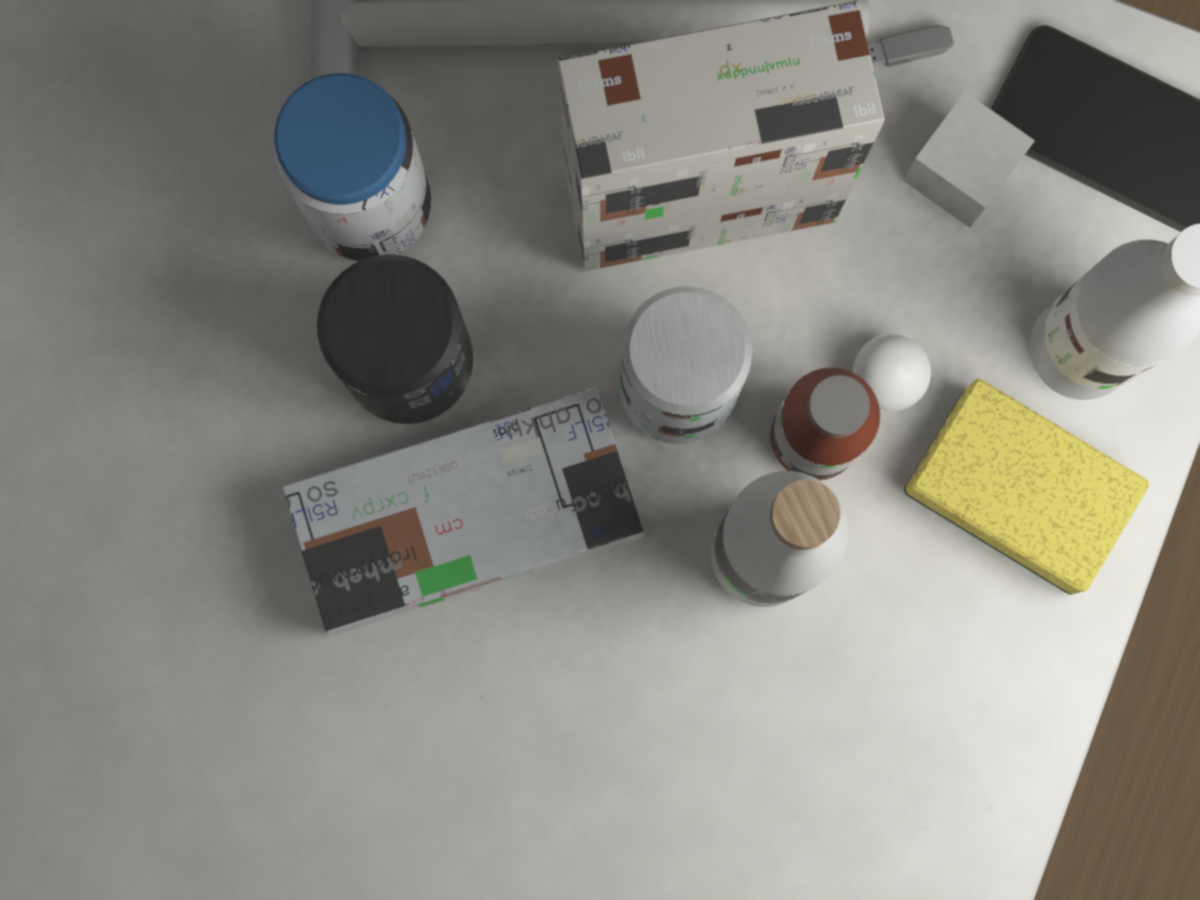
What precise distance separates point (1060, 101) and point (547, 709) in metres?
0.451

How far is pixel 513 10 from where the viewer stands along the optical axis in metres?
1.129

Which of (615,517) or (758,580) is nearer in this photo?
(758,580)

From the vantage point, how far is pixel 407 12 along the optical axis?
1.129 m

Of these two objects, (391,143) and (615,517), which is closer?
(391,143)

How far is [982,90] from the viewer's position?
1.150 metres

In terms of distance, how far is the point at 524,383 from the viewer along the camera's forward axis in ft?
3.700

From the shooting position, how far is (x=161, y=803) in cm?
109.8

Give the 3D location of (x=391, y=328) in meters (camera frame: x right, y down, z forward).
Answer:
(-0.106, -0.062, 1.020)

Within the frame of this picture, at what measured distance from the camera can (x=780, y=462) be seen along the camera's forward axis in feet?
3.668

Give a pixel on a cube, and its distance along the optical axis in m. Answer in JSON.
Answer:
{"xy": [967, 159], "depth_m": 1.096}

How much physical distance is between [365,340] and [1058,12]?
1.488 ft

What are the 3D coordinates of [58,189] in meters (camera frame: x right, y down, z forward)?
(-0.310, -0.149, 1.142)

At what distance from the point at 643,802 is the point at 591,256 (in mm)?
302

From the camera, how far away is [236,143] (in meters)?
1.146

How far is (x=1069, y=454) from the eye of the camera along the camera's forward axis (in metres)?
1.089

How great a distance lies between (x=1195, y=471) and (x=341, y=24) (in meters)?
1.189

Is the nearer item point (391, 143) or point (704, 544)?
point (391, 143)

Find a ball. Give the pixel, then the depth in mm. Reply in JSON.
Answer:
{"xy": [894, 371], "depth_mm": 1085}
